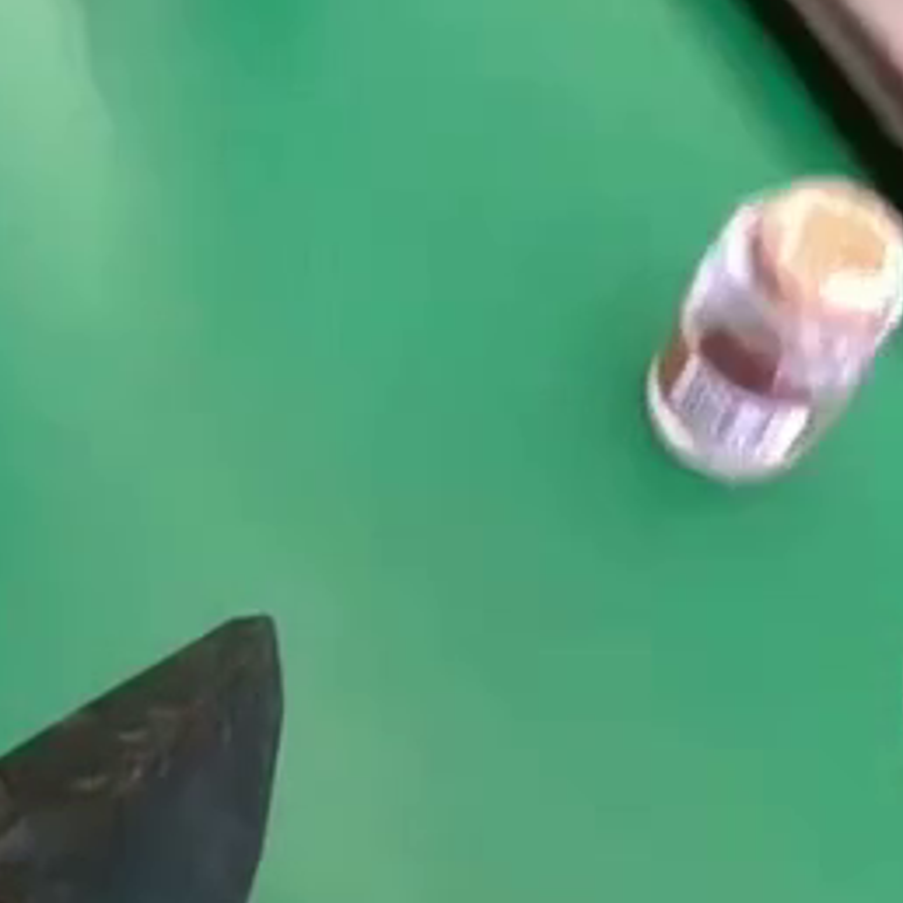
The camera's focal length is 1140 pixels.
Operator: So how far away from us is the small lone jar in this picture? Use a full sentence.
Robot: The camera is separated from the small lone jar by 22.0 cm.
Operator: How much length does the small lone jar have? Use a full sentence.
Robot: At its longest, the small lone jar measures roughly 6.8 cm.
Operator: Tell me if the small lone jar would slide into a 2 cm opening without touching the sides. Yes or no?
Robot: No
